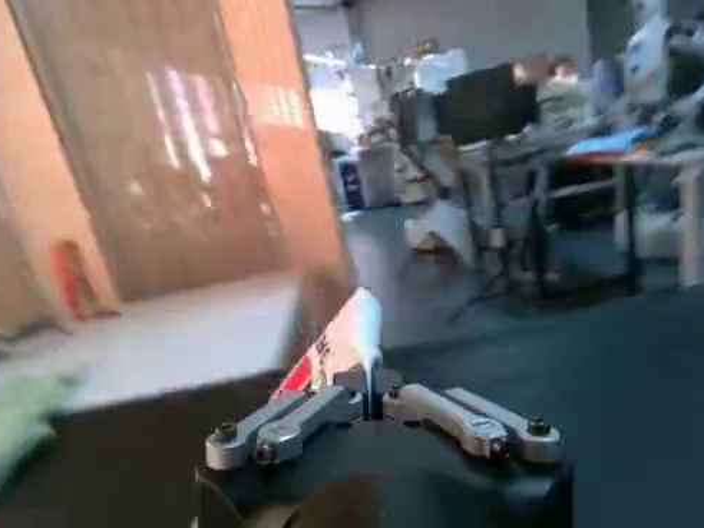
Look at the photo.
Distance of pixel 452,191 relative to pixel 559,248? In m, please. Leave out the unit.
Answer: 1.116
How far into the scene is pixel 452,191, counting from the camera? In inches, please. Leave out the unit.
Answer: 169.0
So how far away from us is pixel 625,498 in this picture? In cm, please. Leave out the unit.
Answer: 36.0
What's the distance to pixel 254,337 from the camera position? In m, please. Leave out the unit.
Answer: 0.843
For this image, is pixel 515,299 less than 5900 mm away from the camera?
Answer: yes
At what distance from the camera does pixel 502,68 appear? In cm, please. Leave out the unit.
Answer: 223.4
